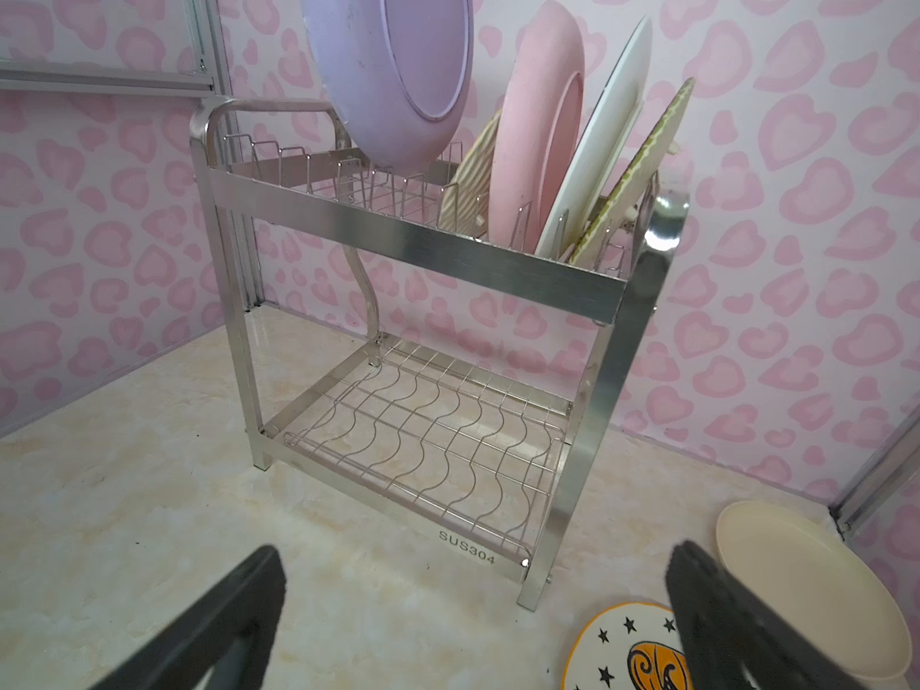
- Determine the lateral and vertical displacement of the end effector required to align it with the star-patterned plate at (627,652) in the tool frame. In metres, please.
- Move 0.161 metres right and 0.350 metres down.
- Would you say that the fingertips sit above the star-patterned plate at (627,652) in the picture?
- Yes.
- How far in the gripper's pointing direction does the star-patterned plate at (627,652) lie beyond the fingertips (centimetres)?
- Approximately 15.7 centimetres.
